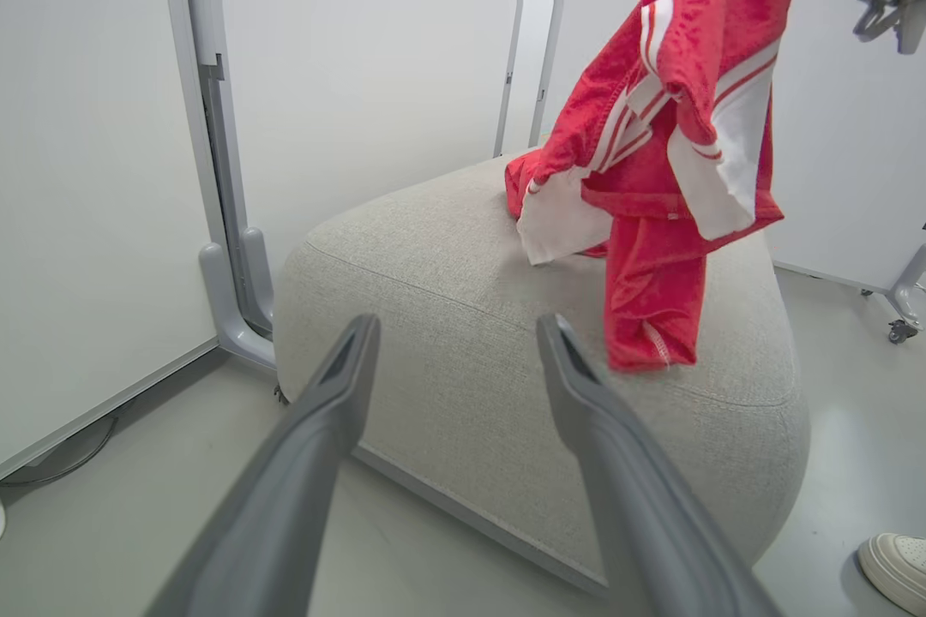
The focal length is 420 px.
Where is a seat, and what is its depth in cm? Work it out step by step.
Location: (456, 283)
Endpoints: (275, 289), (807, 453)
Apparent size = sqrt((807 - 275)^2 + (453 - 289)^2) = 557 px
Real size ≈ 53.2 cm
Distance from the camera = focal length * real size / apparent size = 420 * 53.2 / 557 = 40.1 cm
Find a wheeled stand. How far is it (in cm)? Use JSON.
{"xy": [901, 309], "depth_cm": 113.2}
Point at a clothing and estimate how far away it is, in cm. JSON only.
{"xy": [661, 171], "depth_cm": 28.7}
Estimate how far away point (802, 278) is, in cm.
140.8
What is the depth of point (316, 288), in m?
0.447
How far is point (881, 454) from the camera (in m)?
0.721
